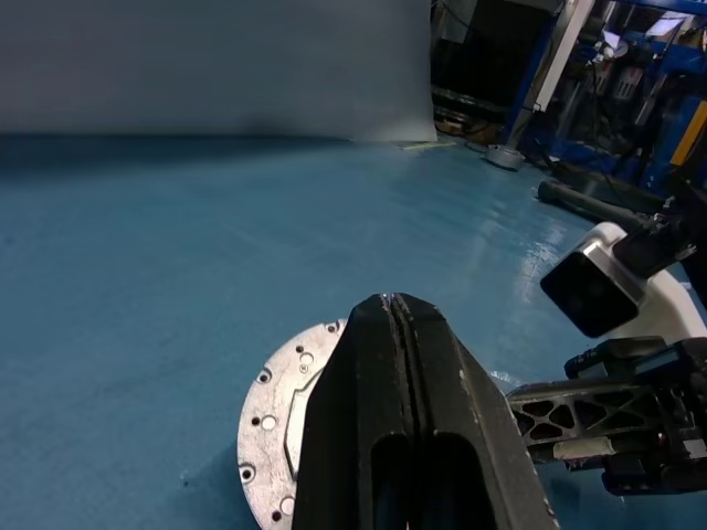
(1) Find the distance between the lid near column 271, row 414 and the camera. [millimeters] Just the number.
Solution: 167
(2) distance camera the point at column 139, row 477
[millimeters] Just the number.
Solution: 175
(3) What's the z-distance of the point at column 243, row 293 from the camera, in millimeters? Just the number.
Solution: 303
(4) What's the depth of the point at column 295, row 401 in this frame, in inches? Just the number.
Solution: 6.8
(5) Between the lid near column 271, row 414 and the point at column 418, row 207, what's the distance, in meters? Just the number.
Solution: 0.454
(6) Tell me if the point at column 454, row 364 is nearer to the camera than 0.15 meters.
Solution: Yes.
